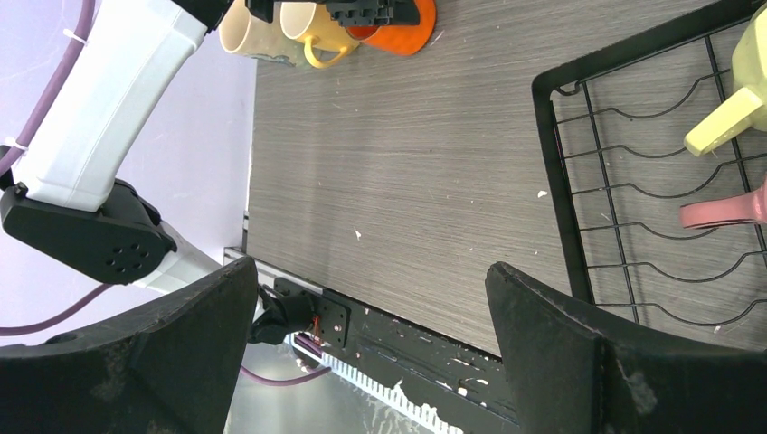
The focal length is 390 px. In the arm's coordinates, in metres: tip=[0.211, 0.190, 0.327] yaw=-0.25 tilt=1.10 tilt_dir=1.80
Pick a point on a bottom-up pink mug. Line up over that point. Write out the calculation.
Bottom-up pink mug: at (736, 210)
Spot straight below the gripper: (575, 249)
Gap right in the image ≈ 0.107 m
Gap up in the image ≈ 0.027 m
Image right, in the arm's axes = (cos(yaw), sin(yaw)) = (cos(-0.25), sin(-0.25)) = (0.969, -0.247)
Image up, in the arm's axes = (-sin(yaw), cos(yaw)) = (0.247, 0.969)
Move = gap right · image right + gap up · image up = 0.107 · (0.969, -0.247) + 0.027 · (0.247, 0.969) = (0.110, 0.000) m
New position = tip + move = (0.211, 0.190) + (0.110, 0.000) = (0.321, 0.190) m
Length of the move = √(0.110² + 0.000²) = 0.110 m
Lined up to begin with (within 0.02 m)? 0.110 ≥ 0.02, so no
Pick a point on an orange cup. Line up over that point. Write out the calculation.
Orange cup: at (401, 40)
Spot straight below the gripper: (575, 249)
Gap right in the image ≈ -0.191 m
Gap up in the image ≈ 0.252 m
Image right, in the arm's axes = (cos(yaw), sin(yaw)) = (cos(-0.25), sin(-0.25)) = (0.969, -0.247)
Image up, in the arm's axes = (-sin(yaw), cos(yaw)) = (0.247, 0.969)
Move = gap right · image right + gap up · image up = -0.191 · (0.969, -0.247) + 0.252 · (0.247, 0.969) = (-0.123, 0.291) m
New position = tip + move = (0.211, 0.190) + (-0.123, 0.291) = (0.088, 0.481) m
Length of the move = √((-0.123)² + 0.291²) = 0.316 m
Lined up to begin with (within 0.02 m)? 0.316 ≥ 0.02, so no
